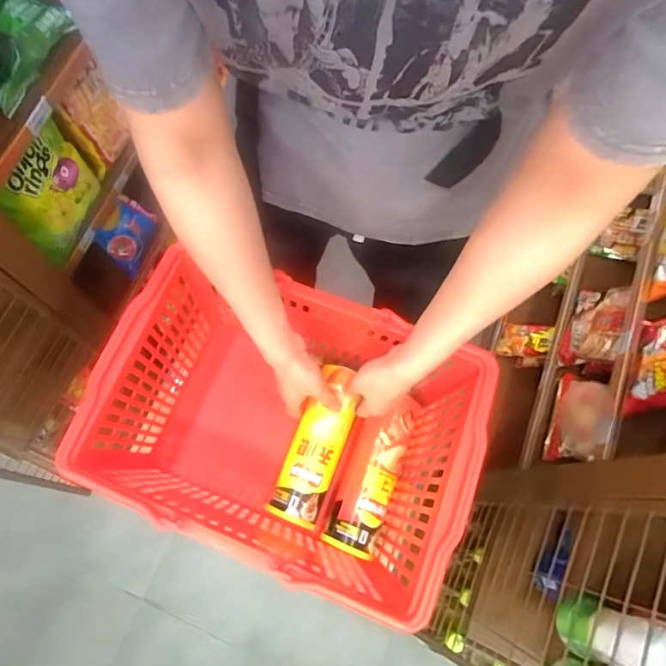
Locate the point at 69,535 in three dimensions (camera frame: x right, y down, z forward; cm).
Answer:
(-73.1, 56.2, 126.7)

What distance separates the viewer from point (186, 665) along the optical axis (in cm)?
125.1

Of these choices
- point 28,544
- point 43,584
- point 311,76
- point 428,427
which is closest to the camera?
point 311,76

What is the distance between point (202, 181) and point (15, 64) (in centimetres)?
42.0

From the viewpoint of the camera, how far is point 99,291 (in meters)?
1.10

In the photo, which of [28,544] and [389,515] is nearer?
[389,515]

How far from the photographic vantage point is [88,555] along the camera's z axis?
4.127 ft

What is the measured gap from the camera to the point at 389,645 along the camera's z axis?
50.65 inches

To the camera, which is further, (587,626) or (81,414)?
(587,626)

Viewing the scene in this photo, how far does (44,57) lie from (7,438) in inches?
22.59

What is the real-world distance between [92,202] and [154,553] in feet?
3.24

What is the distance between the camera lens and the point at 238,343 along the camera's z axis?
745mm

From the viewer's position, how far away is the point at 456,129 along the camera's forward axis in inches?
18.62

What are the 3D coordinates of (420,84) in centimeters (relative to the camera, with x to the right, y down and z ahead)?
(5.9, -17.1, 34.0)

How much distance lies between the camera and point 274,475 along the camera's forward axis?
0.70 meters

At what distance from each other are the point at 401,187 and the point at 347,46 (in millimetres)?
242

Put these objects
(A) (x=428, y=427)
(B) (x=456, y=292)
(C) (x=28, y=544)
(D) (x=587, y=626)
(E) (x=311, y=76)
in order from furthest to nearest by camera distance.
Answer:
(C) (x=28, y=544) > (A) (x=428, y=427) > (D) (x=587, y=626) > (B) (x=456, y=292) > (E) (x=311, y=76)

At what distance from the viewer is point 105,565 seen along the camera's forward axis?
1.27 m

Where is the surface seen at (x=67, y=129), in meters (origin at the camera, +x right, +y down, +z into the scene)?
(-0.444, -0.340, 0.762)

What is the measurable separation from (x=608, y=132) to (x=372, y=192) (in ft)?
0.89

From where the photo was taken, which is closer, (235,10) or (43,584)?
(235,10)

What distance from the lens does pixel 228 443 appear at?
2.284ft

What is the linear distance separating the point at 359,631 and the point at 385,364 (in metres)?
1.06
